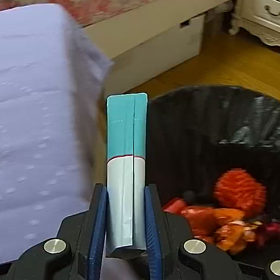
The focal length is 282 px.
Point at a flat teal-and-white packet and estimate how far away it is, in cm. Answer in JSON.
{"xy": [125, 167], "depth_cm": 12.6}
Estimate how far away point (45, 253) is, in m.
0.073
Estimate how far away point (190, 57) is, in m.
1.431
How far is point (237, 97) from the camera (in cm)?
34.9
